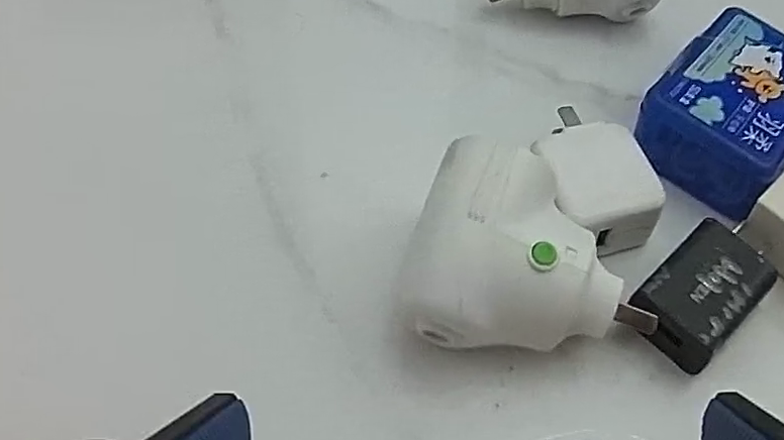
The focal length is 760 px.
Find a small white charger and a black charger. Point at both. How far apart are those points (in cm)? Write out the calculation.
Small white charger: pixel (599, 189), depth ~ 25.9 cm
Black charger: pixel (702, 295), depth ~ 24.5 cm
Difference in the image plane ~ 4.9 cm
Depth difference = 25.9 - 24.5 = 1.4 cm
Straight-line distance = sqrt(difference in the image plane**2 + depth difference**2) = sqrt(4.9**2 + 1.4**2) = 5.1 cm
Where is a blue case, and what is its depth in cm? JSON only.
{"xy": [736, 113], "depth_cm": 27.9}
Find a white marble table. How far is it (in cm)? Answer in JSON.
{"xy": [79, 108], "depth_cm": 29.9}
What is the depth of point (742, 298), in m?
0.246
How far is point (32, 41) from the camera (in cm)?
32.2
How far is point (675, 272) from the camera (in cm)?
24.9
